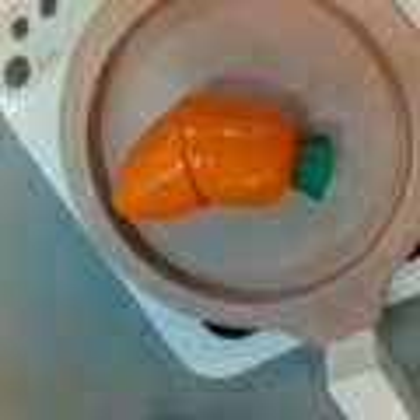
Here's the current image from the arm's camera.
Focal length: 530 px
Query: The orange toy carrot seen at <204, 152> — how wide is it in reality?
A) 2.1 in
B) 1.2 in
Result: B
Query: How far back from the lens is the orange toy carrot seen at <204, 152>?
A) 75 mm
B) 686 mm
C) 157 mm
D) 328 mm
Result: C
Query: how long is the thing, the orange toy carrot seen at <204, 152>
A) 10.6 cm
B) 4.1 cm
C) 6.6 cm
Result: C
